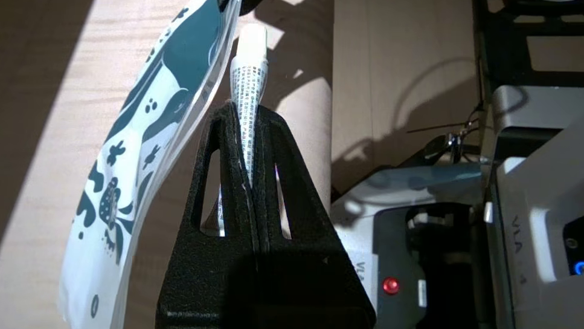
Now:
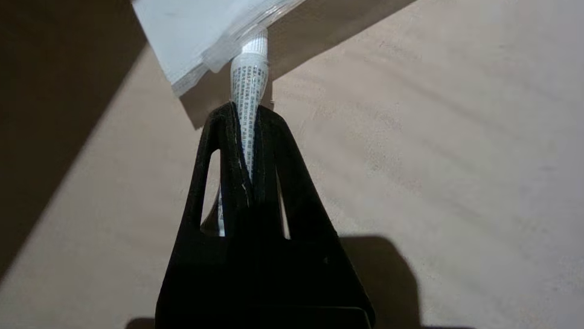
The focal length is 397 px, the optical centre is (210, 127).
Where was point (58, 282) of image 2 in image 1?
out of view
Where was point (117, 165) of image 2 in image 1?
[3, 304]
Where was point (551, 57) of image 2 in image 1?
hidden
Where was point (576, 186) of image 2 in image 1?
hidden
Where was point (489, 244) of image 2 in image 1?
hidden
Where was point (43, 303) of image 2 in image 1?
out of view
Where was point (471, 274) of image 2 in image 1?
hidden
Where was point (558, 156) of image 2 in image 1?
hidden
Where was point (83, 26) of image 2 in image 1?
out of view
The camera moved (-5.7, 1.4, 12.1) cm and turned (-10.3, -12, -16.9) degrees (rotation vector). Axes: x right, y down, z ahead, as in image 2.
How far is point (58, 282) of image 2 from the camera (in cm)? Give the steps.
Same point in image 1: out of view, so can't triangulate
Depth by eye: about 14.8 cm
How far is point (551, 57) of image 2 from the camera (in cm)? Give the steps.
Same point in image 1: hidden, so can't triangulate
Depth by eye: about 14.1 cm
